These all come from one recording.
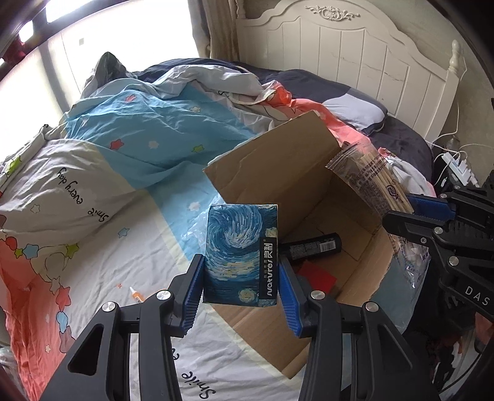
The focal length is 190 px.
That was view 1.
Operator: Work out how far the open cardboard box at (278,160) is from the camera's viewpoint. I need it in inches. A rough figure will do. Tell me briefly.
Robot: 10 inches.
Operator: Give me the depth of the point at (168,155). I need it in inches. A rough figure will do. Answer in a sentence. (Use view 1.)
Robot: It's about 18 inches away.
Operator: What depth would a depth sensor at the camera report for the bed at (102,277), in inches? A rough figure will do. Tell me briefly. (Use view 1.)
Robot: Somewhere near 14 inches.
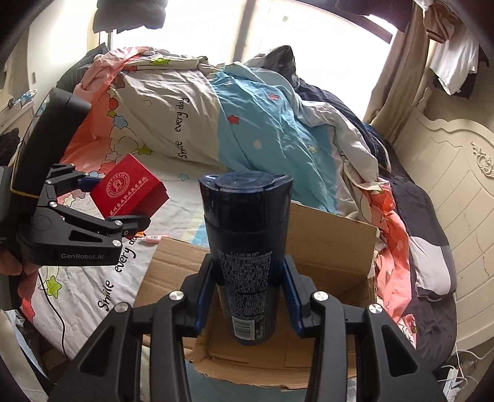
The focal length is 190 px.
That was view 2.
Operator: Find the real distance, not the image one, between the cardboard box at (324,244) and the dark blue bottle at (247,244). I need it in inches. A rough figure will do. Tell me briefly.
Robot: 8 inches
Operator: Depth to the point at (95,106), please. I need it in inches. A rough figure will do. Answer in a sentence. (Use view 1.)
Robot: I'd estimate 14 inches.
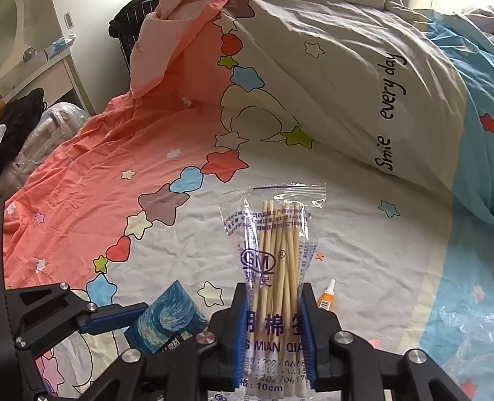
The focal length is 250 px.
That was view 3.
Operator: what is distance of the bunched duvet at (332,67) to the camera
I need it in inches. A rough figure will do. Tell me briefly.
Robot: 13 inches.
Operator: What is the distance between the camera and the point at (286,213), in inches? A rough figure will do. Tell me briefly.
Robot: About 5 inches.
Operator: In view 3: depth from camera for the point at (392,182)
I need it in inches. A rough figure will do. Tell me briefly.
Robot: 14 inches.
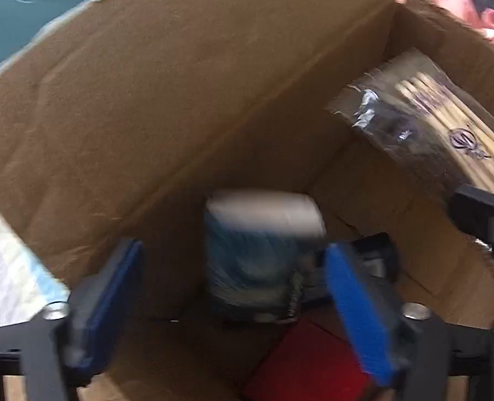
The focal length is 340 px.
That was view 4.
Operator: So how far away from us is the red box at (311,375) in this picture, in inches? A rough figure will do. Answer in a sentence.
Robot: It's about 8 inches away.
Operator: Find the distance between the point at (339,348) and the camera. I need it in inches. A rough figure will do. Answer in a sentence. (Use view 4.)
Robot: That's 8 inches.
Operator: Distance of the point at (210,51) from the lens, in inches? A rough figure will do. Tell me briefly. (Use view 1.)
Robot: 38 inches.
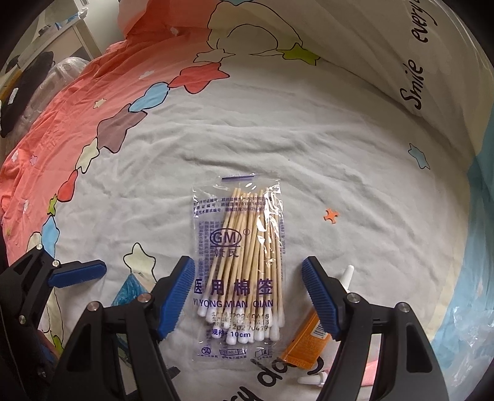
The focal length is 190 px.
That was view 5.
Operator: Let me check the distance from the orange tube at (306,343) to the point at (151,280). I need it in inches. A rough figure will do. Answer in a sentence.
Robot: That's roughly 4 inches.
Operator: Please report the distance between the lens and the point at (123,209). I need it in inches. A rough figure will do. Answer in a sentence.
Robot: The depth is 5 inches.
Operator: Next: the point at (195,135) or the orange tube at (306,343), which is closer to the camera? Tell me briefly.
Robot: The orange tube at (306,343), I think.
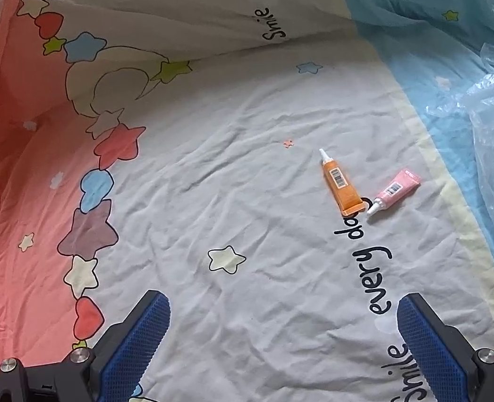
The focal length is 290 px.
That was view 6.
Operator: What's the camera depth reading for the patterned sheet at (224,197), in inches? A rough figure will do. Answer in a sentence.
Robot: I'd say 12 inches.
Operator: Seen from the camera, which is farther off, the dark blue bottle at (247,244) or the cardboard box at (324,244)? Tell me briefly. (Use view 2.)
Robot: Looks like the cardboard box.
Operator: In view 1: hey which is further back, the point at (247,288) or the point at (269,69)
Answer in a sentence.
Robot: The point at (269,69) is further.
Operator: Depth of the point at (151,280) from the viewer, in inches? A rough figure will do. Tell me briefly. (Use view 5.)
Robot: Roughly 5 inches from the viewpoint.
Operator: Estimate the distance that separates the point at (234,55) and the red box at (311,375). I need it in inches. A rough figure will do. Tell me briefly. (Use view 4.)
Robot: 8 inches
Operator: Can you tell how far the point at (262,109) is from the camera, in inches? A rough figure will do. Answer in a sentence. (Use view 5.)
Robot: That's 6 inches.
